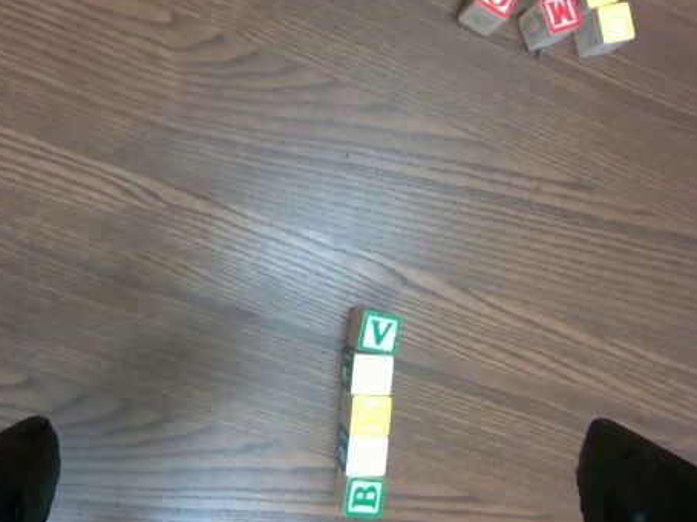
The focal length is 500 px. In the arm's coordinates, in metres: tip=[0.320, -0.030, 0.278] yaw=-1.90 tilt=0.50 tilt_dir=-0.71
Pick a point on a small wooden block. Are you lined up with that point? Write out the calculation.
Small wooden block: pixel (368, 368)
Going straight down, the gripper lands at: (232, 317)
Offset right in the image ~ 0.098 m
Offset up in the image ~ -0.035 m
Image right, in the arm's axes = (cos(yaw), sin(yaw)) = (cos(-1.90), sin(-1.90)) = (-0.323, -0.946)
Image up, in the arm's axes = (-sin(yaw), cos(yaw)) = (0.946, -0.323)
Move = offset right * image right + offset up * image up = 0.098 * (-0.323, -0.946) + (-0.035) * (0.946, -0.323) = (-0.065, -0.081) m
Goal = tip + move = (0.320, -0.030) + (-0.065, -0.081) = (0.255, -0.111) m
Distance to move = sqrt((-0.065)**2 + (-0.081)**2) = 0.104 m
Lined up (within 0.02 m)? 0.104 >= 0.02, so no
